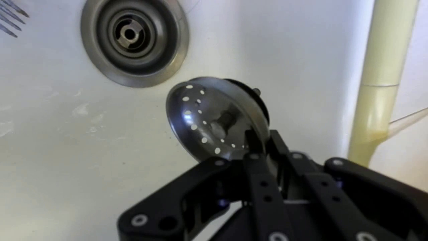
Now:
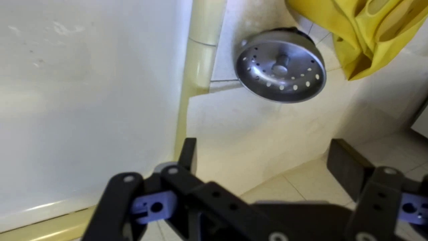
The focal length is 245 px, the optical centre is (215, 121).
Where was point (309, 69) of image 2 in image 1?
out of view
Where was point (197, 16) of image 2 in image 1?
[372, 61]
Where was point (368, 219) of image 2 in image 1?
on the gripper
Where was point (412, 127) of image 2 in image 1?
out of view
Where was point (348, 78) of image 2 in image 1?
out of view
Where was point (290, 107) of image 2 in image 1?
out of view
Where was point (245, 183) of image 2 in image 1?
hidden
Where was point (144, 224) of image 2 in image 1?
on the gripper
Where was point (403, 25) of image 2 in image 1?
out of view
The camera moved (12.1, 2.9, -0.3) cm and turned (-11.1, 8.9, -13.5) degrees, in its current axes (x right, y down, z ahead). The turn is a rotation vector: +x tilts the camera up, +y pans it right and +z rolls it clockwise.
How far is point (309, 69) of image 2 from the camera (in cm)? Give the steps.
Match in image 1: out of view, so can't triangulate
Depth by eye: about 21.6 cm
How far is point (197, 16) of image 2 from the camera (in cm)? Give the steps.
Match in image 1: (372, 61)
Lens distortion: small
With the camera's turn undone = (372, 61) rotated by (11.1, -8.9, 13.5) degrees = (344, 50)
Shift in x = 344 - 197 = 147 px
Pixels from centre = 344 - 215 = 129 px
Depth = (focal length * move right - pixels from centre * move ahead) / shift = (245 * 12.1 - 129 * (-0.3)) / 147 = (2964.5 - (-38.7)) / 147 = 3003.2 / 147 = 20.4 cm
